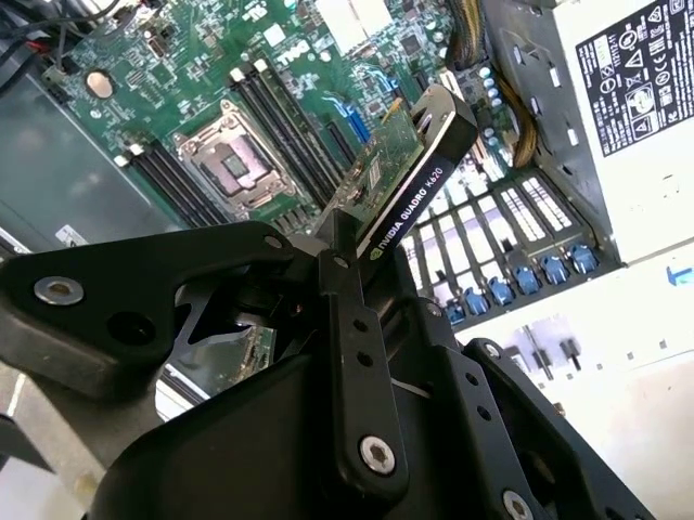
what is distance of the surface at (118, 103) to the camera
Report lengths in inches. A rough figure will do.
Depth: 14 inches.
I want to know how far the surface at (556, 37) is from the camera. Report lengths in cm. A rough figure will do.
Its depth is about 21 centimetres.
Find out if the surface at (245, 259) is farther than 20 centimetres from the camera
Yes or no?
No.
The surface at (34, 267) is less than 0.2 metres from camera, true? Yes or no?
Yes.
